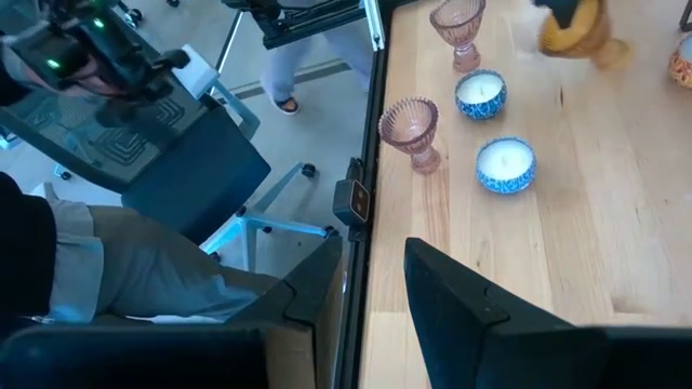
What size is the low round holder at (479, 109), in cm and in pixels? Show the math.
Real size ≈ 6.2 cm
Opposite edges: (454, 94), (506, 94)
Apparent size = 506 - 454 = 52 px
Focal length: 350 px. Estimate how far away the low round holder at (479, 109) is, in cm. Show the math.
Depth = focal length · real size / apparent size = 350 · 6.2 / 52 = 41.7 cm
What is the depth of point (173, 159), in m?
1.297
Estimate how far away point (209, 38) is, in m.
2.908
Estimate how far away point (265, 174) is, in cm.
115.3
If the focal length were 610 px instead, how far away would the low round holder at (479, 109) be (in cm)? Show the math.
Depth = focal length · real size / apparent size = 610 · 6.2 / 52 = 72.7 cm
